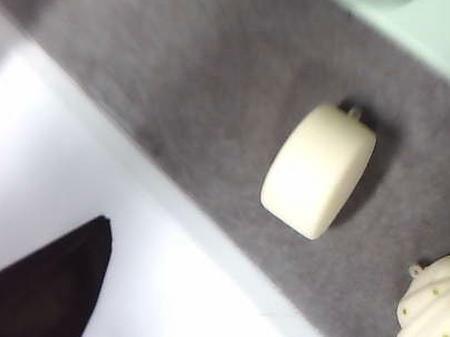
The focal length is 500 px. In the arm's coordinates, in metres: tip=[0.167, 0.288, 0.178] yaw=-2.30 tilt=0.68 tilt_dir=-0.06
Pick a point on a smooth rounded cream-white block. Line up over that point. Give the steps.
Smooth rounded cream-white block: at (317, 172)
Going straight down, the gripper lands at: (414, 207)
Error right in the image ≈ -0.034 m
Error up in the image ≈ 0.017 m
Image right, in the arm's axes = (cos(yaw), sin(yaw)) = (cos(-2.30), sin(-2.30)) = (-0.666, -0.746)
Image up, in the arm's axes = (-sin(yaw), cos(yaw)) = (0.746, -0.666)
Move = error right × image right + error up × image up = -0.034 × (-0.666, -0.746) + 0.017 × (0.746, -0.666) = (0.035, 0.014) m
Goal = tip + move = (0.167, 0.288) + (0.035, 0.014) = (0.202, 0.302) m
Distance to move = √(0.035² + 0.014²) = 0.038 m
Already lined up (within 0.02 m)? 0.038 ≥ 0.02, so no
